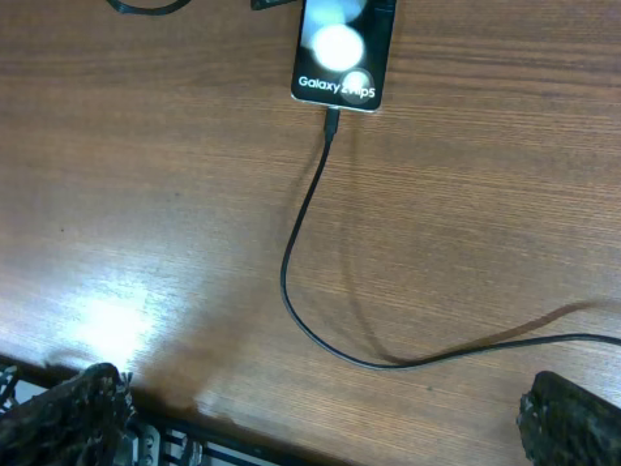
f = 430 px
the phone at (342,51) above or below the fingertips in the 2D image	above
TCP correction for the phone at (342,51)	0.9 centimetres to the right; 6.4 centimetres up
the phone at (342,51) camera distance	33.9 centimetres
